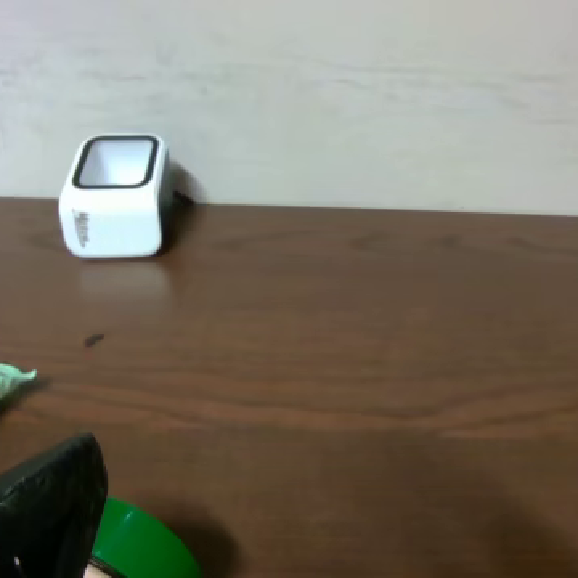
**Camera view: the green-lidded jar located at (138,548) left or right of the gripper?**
left

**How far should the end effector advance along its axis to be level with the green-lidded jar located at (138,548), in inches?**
2.4

